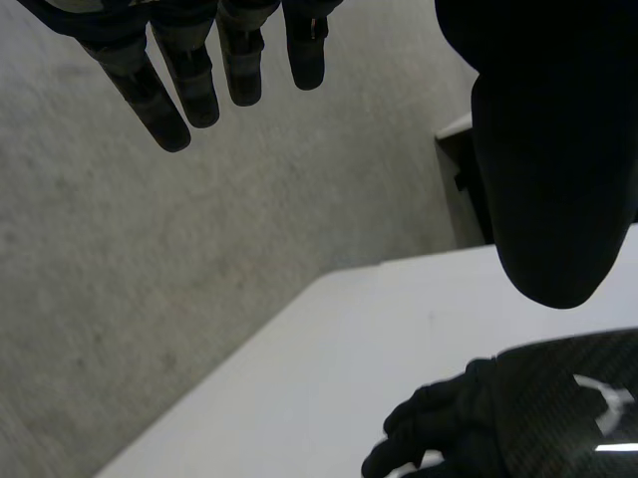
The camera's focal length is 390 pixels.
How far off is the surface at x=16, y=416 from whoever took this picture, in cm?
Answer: About 50.8 cm from the camera.
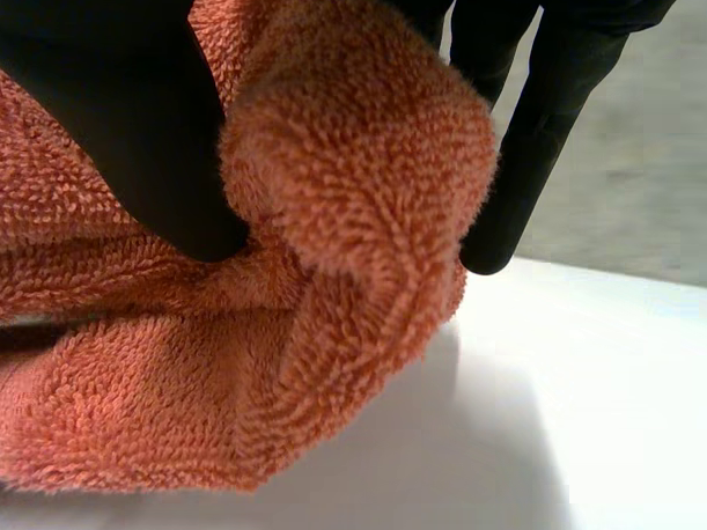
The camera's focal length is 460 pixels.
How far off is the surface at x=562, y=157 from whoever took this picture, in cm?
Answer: About 51.1 cm from the camera.
